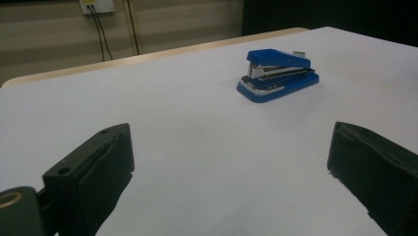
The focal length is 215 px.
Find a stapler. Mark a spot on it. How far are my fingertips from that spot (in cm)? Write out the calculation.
Where the fingertips would meet: pixel (227, 132), depth ≈ 11.4 cm
Stapler: pixel (277, 75), depth ≈ 30.7 cm
Forward = object depth − fingertip depth = 30.7 − 11.4 = 19.3 cm
Right of the fingertips ≈ 8.9 cm
Down from the fingertips ≈ -6.9 cm
Total distance = √(forward² + right² + down²) = √(19.3² + 8.9² + (-6.9)²) = 22.3 cm
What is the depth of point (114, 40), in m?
1.342
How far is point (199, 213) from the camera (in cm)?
16.7
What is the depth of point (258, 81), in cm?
30.1
